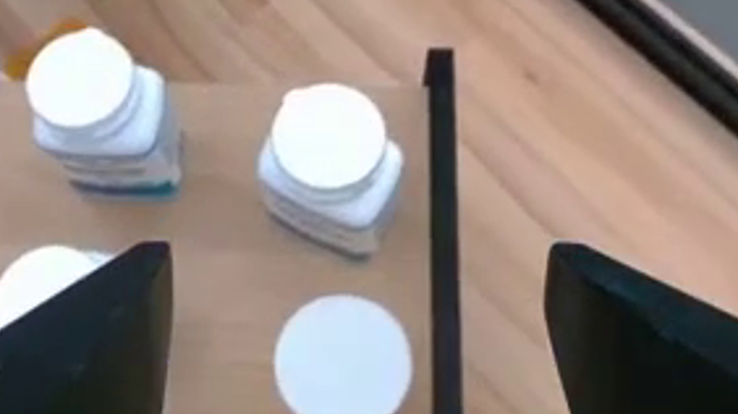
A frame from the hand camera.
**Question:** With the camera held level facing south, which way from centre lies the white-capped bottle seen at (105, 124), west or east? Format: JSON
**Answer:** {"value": "east"}

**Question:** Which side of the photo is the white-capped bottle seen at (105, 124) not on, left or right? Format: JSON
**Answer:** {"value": "right"}

